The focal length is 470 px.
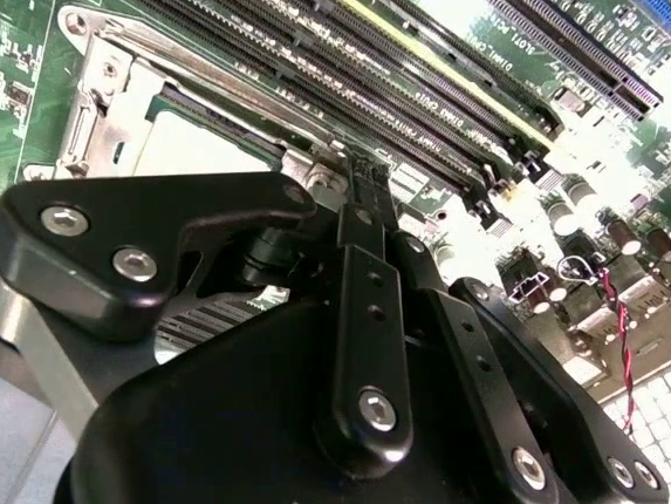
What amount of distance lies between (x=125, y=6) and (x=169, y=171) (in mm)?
47

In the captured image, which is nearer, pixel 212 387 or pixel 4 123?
pixel 212 387

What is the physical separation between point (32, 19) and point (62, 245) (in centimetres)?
9.5

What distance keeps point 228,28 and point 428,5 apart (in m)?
0.053

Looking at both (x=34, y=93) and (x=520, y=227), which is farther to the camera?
(x=520, y=227)

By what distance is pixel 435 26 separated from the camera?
4.96 inches

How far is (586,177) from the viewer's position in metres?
0.155

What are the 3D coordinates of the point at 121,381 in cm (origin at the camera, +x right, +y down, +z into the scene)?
(-3.2, 1.9, 6.8)

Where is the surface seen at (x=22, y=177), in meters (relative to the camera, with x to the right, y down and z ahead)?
(-0.107, -0.026, 0.156)

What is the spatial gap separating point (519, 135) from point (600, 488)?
95mm

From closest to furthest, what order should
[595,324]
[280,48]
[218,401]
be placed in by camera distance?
[218,401]
[280,48]
[595,324]

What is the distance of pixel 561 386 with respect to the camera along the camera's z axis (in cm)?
10.3

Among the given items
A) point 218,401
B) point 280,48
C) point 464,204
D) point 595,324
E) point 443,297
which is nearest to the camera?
point 218,401

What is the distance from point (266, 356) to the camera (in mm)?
75

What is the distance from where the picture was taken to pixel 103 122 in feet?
0.448

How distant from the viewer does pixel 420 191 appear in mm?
159

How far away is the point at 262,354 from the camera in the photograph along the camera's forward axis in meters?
0.075

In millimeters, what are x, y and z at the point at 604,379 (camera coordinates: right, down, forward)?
(101, 48, 175)

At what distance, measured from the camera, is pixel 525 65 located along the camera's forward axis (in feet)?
0.434

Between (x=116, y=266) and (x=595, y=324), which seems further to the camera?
(x=595, y=324)

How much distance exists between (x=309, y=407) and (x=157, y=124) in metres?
0.102

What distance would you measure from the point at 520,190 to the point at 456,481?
95mm

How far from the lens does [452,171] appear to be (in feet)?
0.496
